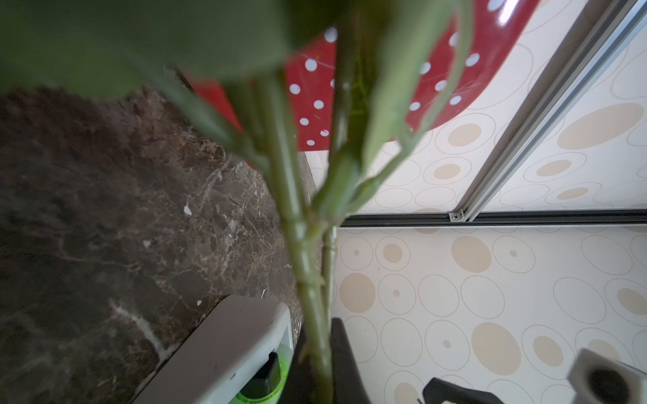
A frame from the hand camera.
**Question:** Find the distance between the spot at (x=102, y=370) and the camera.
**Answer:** About 9.2 centimeters.

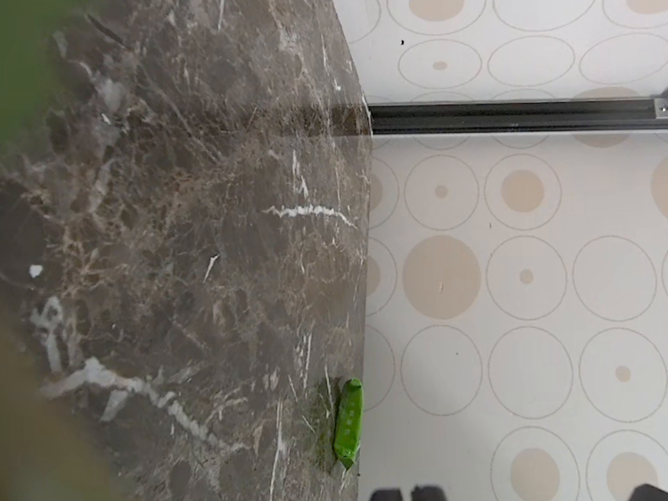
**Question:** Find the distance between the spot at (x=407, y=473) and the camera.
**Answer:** About 65.4 centimeters.

